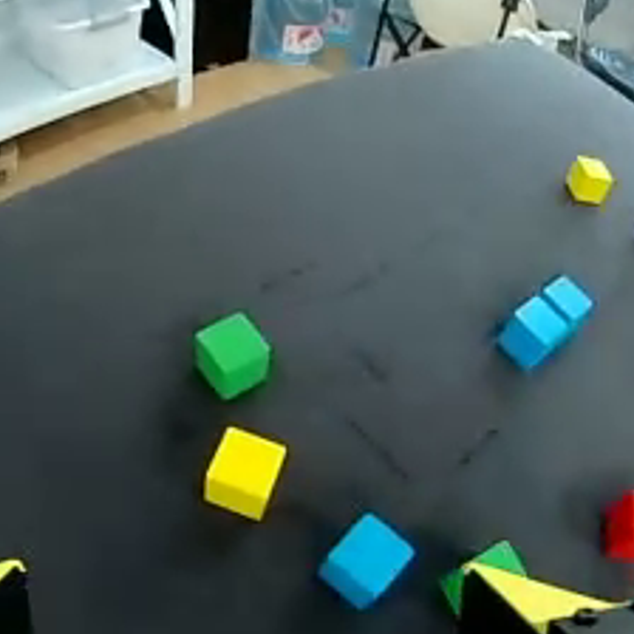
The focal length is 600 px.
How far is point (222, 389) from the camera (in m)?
0.322
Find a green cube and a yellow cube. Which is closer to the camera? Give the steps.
Green cube: at (230, 349), depth ≈ 31.6 cm
Yellow cube: at (244, 471), depth ≈ 27.5 cm
Comparison: 27.5 < 31.6
Closer: yellow cube
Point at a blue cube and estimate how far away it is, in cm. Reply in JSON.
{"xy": [369, 556], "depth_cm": 25.4}
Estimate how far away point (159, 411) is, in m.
0.323
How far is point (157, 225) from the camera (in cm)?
40.8
